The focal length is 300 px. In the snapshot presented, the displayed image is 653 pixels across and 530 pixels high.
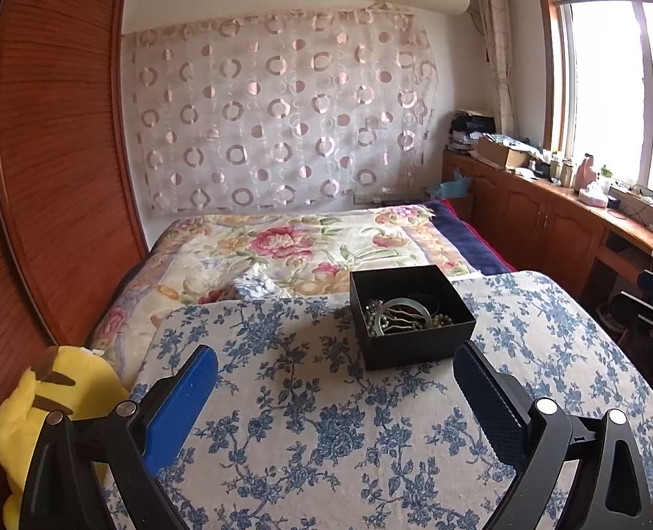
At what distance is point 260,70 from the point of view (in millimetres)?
1665

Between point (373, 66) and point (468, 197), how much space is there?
116.0 cm

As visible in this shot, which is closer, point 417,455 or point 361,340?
point 417,455

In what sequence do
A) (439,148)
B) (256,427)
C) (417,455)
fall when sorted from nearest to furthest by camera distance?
1. (417,455)
2. (256,427)
3. (439,148)

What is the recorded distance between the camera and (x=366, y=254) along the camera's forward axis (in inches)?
45.08

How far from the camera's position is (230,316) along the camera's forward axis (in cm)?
40.4

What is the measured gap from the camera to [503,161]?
1.510m

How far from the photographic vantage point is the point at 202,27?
141.3 centimetres

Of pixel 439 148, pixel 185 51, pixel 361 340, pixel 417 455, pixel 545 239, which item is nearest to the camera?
pixel 417 455

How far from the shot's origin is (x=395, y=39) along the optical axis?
164.3cm

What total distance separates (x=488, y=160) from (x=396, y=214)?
2.856 feet

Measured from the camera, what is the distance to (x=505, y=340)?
1.092 ft

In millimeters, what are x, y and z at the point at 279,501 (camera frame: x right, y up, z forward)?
(-42, -201, 188)

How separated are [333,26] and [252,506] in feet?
7.653

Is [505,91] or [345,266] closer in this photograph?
[345,266]

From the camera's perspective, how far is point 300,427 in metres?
0.257

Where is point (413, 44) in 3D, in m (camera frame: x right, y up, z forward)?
(0.634, 1.651, 1.669)

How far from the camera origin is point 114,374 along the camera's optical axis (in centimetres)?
46.8

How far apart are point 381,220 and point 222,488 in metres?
1.335

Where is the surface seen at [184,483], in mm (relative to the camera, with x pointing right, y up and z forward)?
(-134, -202, 192)

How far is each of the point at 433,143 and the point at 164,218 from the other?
220.7 centimetres

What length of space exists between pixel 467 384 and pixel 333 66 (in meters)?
2.168

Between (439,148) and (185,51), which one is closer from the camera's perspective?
(185,51)
